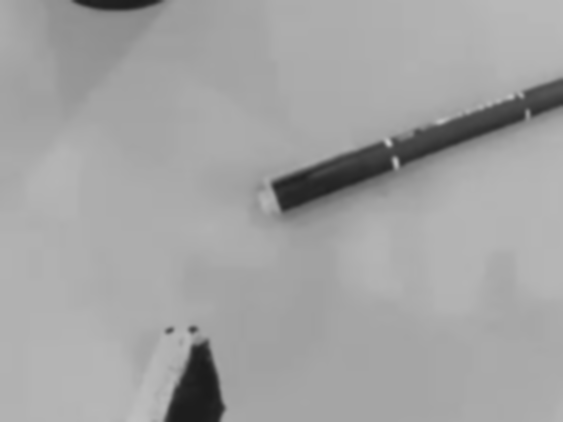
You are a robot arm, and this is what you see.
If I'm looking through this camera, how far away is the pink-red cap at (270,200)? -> Approx. 24.0 cm.
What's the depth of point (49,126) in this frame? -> Approx. 25.1 cm.
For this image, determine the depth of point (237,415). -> Approx. 24.7 cm.
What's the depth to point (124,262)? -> Approx. 24.9 cm.
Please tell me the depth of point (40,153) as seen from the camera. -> Approx. 25.1 cm.
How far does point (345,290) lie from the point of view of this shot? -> Approx. 24.7 cm.
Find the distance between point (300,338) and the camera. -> Approx. 24.7 cm.
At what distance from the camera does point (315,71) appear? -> Approx. 24.9 cm.
